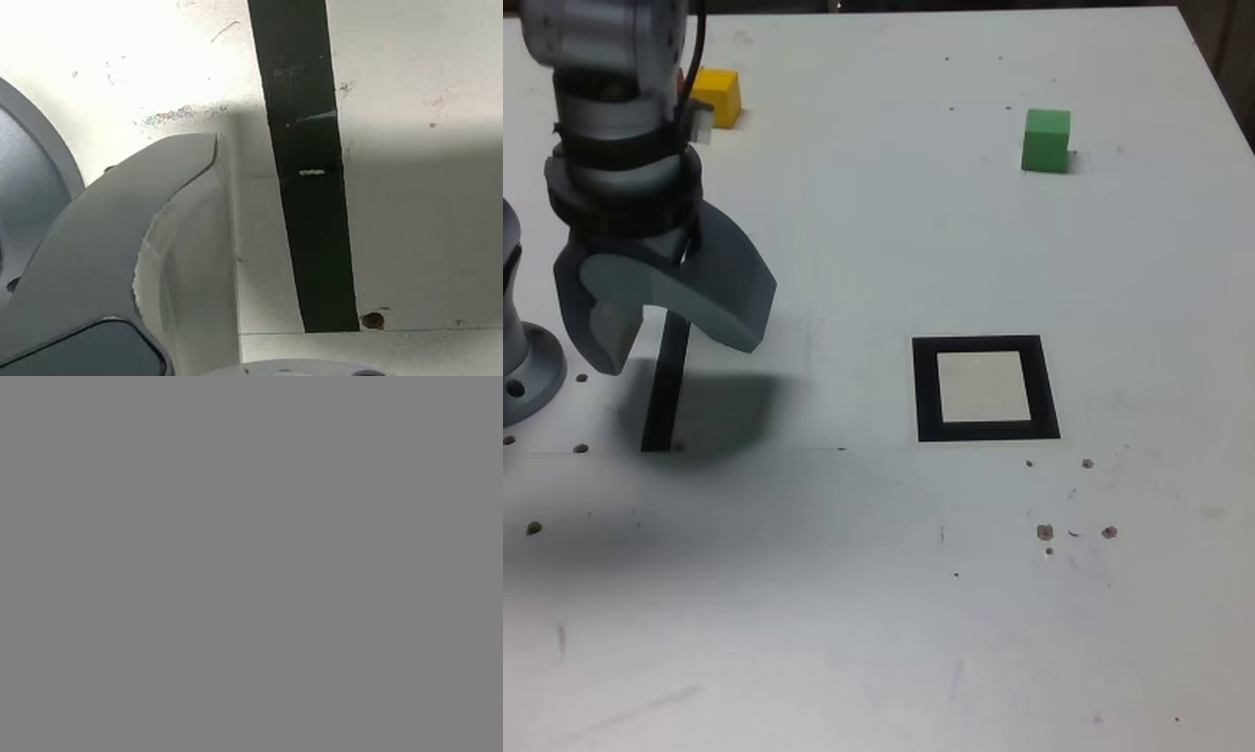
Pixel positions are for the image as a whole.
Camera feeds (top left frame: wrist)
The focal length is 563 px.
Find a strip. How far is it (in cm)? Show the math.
Position in the image: (302, 134)
Edge pixels: (266, 107), (336, 99)
Span in pixels = sqrt((336 - 266)^2 + (107 - 99)^2) = 70 px
Actual span: about 2.0 cm
Distance from the camera = focal length * actual span / span in pixels = 563 * 2.0 / 70 = 16.1 cm
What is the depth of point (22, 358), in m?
0.071
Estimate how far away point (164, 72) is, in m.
0.162
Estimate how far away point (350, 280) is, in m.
0.194
